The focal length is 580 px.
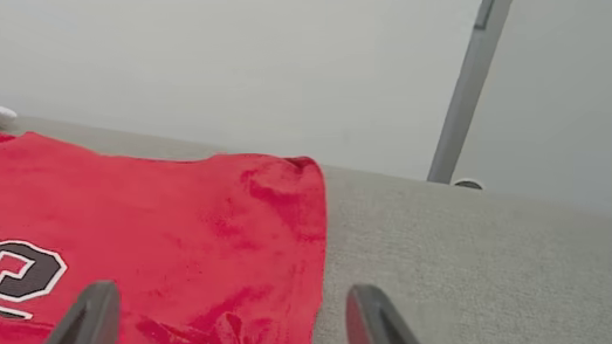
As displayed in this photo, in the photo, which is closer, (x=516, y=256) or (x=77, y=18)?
(x=516, y=256)

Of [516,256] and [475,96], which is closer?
[516,256]

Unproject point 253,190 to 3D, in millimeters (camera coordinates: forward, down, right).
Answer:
(390, 13, -37)

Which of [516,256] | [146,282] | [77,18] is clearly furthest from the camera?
[77,18]

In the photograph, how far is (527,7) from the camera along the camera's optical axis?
27.79 inches

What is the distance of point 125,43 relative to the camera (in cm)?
69.7

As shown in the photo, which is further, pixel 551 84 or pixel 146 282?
pixel 551 84

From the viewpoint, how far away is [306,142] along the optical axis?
760 millimetres

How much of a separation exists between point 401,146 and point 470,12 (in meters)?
0.178

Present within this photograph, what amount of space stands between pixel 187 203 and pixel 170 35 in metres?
0.368

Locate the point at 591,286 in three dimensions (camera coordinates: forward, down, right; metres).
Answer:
(0.411, 0.078, 0.189)

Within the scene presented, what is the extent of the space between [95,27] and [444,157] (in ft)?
1.555

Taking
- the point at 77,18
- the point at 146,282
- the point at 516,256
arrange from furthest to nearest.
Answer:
the point at 77,18 → the point at 516,256 → the point at 146,282

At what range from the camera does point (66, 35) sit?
692mm

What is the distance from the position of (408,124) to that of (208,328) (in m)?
0.511

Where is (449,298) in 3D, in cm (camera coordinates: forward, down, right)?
(35.9, 7.8, 8.5)

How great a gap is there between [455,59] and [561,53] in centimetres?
13.2

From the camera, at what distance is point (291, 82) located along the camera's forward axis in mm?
719

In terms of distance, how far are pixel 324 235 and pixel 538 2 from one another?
18.72 inches

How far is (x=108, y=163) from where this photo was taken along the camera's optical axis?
0.417 m

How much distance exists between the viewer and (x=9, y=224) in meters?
0.329

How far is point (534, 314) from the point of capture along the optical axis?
366mm

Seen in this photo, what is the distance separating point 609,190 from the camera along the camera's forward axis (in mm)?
822
